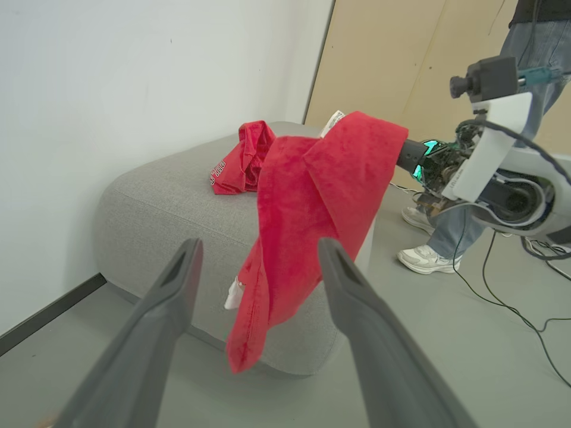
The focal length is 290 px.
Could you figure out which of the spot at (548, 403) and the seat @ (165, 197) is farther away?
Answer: I'd go with the spot at (548, 403).
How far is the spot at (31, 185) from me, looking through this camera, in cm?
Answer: Roughly 45.5cm.
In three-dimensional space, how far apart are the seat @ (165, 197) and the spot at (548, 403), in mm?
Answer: Close to 1017mm.
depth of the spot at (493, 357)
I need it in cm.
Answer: The camera is 81.3cm from the spot at (493, 357).
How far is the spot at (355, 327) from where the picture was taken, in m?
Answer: Its depth is about 0.078m.
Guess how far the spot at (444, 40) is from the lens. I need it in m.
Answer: Looks like 1.386m.
